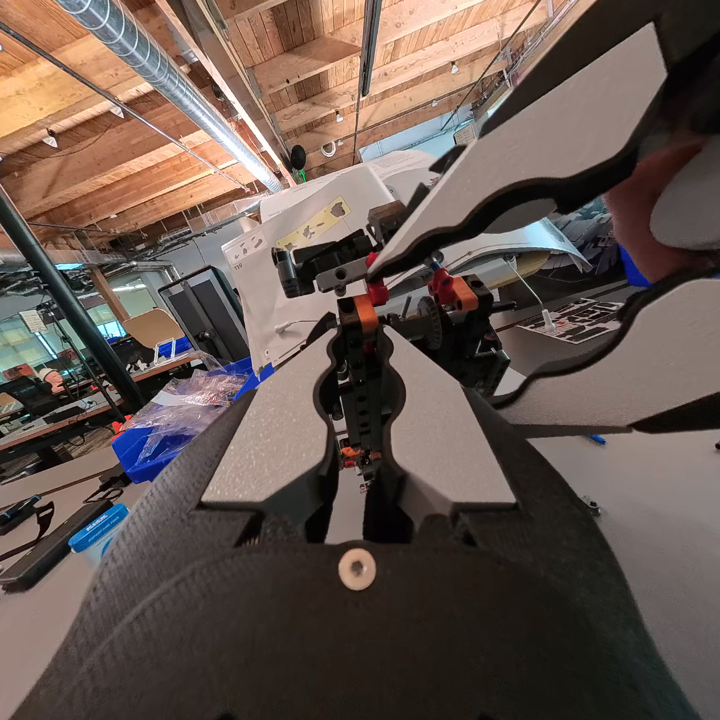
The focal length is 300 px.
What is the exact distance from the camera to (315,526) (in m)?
0.31

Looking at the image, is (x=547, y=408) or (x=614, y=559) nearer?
(x=614, y=559)

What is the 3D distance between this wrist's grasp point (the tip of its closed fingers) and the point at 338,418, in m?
0.06

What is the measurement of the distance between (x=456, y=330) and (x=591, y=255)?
66.2 cm

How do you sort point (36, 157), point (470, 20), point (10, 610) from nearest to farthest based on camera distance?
point (10, 610)
point (36, 157)
point (470, 20)

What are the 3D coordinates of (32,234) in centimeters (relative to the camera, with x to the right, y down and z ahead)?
(-85.0, -32.4, 78.3)

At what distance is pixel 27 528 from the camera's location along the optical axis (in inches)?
22.09

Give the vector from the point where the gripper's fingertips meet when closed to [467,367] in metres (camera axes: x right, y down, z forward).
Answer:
(0.064, 0.020, 0.027)

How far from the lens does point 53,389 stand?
15.111 feet

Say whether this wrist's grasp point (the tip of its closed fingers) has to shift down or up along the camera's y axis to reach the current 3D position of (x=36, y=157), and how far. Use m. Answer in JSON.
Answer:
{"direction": "up", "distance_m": 2.550}

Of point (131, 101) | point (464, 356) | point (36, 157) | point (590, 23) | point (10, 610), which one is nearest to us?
point (590, 23)

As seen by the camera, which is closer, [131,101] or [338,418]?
[338,418]

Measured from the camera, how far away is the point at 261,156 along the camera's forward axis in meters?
4.86

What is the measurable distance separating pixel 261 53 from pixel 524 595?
5179mm

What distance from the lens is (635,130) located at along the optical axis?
73 mm

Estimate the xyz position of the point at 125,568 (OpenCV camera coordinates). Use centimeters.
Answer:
(-4.1, 3.6, 5.3)

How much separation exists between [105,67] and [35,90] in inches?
26.73

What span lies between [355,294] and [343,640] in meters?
0.32

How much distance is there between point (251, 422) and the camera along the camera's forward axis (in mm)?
82

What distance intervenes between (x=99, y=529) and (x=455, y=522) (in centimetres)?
42.9

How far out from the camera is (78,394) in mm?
4458

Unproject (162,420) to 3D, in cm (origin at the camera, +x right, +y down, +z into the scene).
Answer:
(-32.0, 9.7, 48.8)

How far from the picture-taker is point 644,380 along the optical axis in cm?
7.8

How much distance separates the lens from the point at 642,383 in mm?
78

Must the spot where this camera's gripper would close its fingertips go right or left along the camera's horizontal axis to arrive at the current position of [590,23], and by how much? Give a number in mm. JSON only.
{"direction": "right", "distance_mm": 57}

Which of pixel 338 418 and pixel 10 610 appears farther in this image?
pixel 10 610

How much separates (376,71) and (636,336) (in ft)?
21.13
